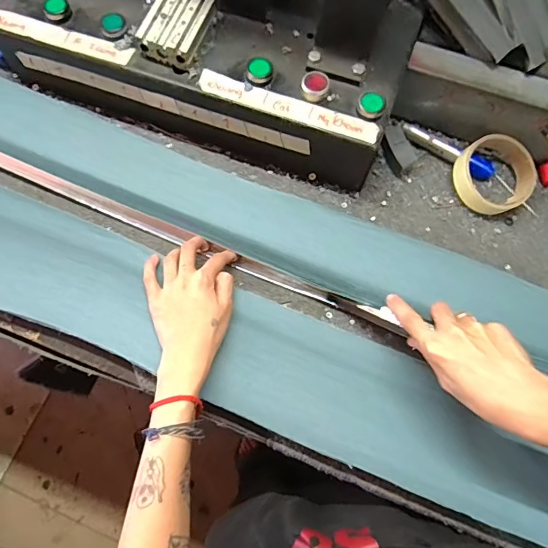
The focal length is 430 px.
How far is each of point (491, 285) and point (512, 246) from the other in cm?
8.2

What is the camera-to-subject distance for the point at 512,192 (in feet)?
1.748

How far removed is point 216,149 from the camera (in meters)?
0.530

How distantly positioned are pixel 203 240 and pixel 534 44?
402 millimetres

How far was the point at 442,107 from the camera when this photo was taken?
529mm

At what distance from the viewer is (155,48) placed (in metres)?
0.456

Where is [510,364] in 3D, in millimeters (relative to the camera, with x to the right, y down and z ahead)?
(177, 68, 330)

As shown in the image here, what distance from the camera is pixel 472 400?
1.107 feet

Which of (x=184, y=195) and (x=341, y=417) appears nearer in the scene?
(x=341, y=417)

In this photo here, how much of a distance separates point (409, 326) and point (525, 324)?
14.3 cm

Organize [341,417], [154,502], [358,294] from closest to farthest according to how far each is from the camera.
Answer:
[154,502]
[341,417]
[358,294]

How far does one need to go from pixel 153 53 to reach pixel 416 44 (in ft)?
0.958

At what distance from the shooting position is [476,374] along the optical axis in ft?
1.098

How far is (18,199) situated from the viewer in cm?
47.8

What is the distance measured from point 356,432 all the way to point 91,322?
286mm

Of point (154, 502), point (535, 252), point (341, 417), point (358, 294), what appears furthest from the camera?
point (535, 252)

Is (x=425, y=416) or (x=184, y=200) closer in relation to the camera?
(x=425, y=416)

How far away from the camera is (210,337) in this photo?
1.304ft

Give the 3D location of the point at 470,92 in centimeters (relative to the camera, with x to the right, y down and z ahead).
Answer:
(21.2, -19.6, 48.6)

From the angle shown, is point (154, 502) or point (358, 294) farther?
point (358, 294)

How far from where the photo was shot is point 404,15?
51.0 cm

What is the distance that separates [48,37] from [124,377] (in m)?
0.385

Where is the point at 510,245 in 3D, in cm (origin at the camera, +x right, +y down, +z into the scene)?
(26.8, -3.2, 50.3)
